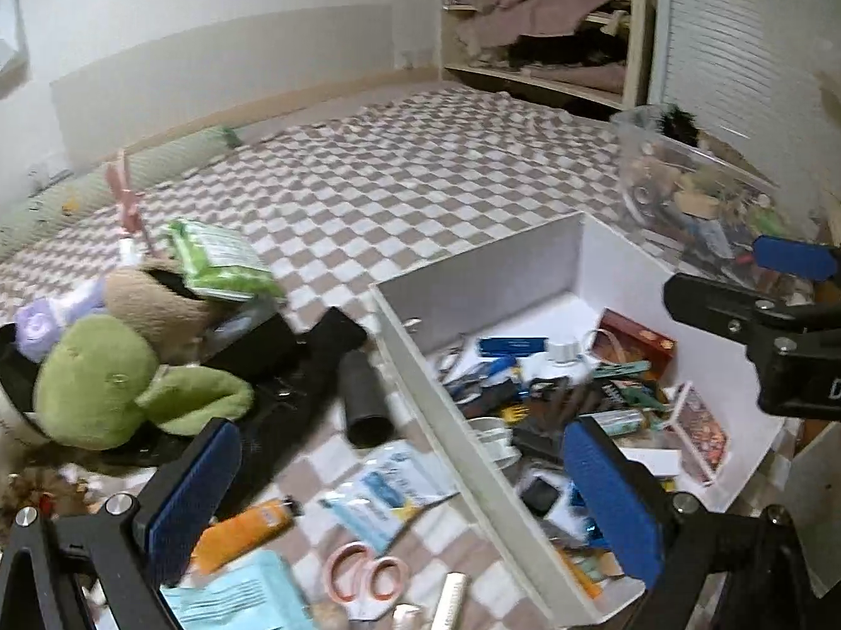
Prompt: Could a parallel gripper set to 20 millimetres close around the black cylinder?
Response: nope

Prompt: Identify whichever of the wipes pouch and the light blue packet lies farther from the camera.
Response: wipes pouch

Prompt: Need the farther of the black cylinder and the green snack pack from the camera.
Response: green snack pack

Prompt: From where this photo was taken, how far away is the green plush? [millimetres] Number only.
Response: 289

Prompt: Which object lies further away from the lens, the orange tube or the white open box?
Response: white open box

